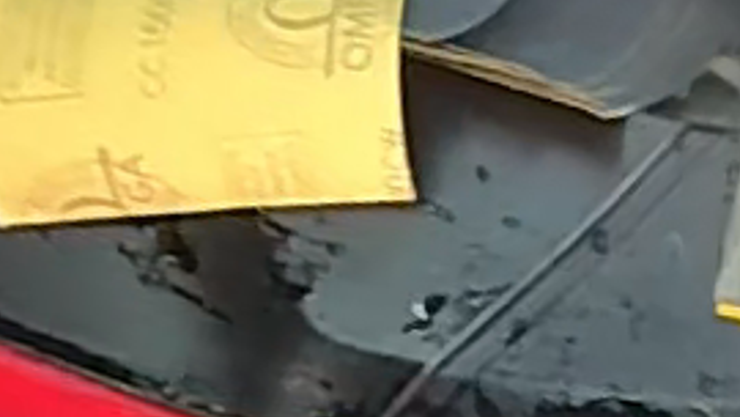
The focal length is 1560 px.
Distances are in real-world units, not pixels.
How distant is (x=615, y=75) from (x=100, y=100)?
0.17 m

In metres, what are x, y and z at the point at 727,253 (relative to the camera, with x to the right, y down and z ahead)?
(0.106, 0.014, 0.462)

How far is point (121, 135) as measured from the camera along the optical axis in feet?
1.63

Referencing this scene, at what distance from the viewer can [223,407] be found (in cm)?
47.7

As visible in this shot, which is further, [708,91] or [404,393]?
[708,91]

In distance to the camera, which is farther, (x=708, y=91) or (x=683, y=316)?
(x=708, y=91)

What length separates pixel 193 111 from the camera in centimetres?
49.1

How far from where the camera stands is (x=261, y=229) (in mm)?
498

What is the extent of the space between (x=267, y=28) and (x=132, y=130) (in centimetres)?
5.4

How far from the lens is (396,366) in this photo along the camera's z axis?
0.47 metres

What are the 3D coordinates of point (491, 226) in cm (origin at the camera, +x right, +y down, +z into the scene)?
(3.7, 0.5, 48.0)

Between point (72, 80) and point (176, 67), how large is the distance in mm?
35

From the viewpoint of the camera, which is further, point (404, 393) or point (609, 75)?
point (609, 75)

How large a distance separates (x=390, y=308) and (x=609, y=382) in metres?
0.07

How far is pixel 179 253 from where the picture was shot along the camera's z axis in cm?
50.1

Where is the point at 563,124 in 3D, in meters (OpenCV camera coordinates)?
(0.062, -0.027, 0.495)

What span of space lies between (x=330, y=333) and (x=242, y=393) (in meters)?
0.03

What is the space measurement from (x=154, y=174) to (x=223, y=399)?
0.08m

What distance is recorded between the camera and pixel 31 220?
1.686ft

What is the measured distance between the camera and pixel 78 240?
0.51 m

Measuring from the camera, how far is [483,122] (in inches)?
19.70
